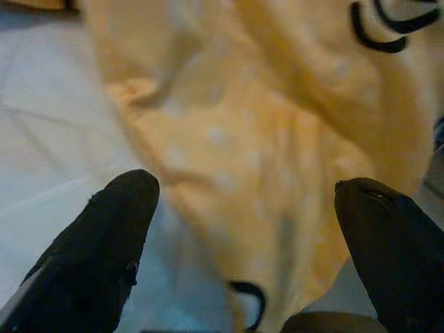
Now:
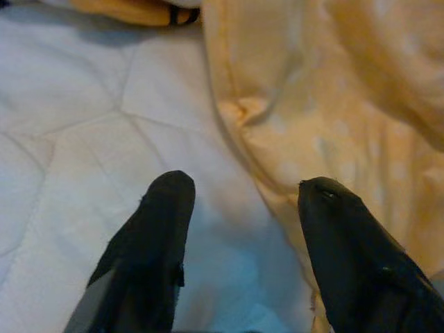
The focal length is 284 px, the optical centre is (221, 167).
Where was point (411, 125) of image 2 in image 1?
[318, 115]
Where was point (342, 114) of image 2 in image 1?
[252, 105]
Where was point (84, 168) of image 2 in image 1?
out of view
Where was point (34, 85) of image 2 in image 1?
out of view
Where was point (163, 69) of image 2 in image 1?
[55, 57]
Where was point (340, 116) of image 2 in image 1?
[250, 107]
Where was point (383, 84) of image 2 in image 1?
[288, 74]
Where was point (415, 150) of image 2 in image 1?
[324, 139]
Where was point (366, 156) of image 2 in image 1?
[278, 145]
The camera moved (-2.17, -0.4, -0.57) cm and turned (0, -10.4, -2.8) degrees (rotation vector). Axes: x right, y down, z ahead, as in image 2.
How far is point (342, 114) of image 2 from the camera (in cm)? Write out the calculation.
Match in image 1: (252, 105)
Lens distortion: small
Corrected for the turn = (252, 105) rotated by (0, 10.4, 2.8) degrees = (309, 106)
Shift in x = 309 - 342 = -33 px
Pixels from centre = 309 - 221 = 88 px
Depth = (focal length * move right - pixels from centre * move ahead) / shift = (284 * (-2.17) - 88 * (-0.57)) / (-33) = (-616.28 - (-50.16)) / (-33) = -566.12 / (-33) = 17.2 cm
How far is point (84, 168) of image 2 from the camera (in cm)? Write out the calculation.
Match in image 1: out of view, so can't triangulate
Depth: about 13.7 cm
